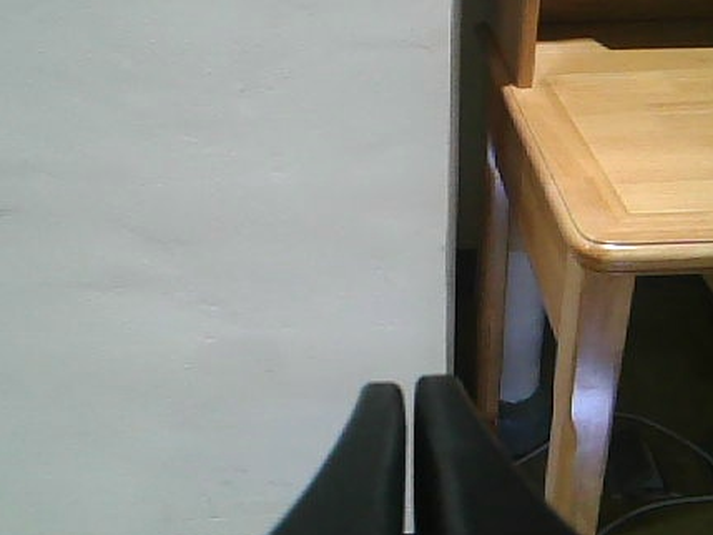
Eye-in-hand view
Question: From this vantage point, how far off is the surface at (454, 509)?
Answer: About 84 mm

Question: How far off is the surface at (511, 29) from whoever took this picture?
Answer: About 808 mm

Question: For this image, determine the depth of the surface at (614, 193).
Answer: About 599 mm

Question: How long would a straight line from the surface at (454, 509) to the surface at (511, 29) be?
Answer: About 783 mm

Question: Is it the surface at (497, 409) or the surface at (595, 451) that's farther from the camera?
Answer: The surface at (497, 409)

Question: Depth estimate for the surface at (419, 208), please.
Answer: About 856 mm

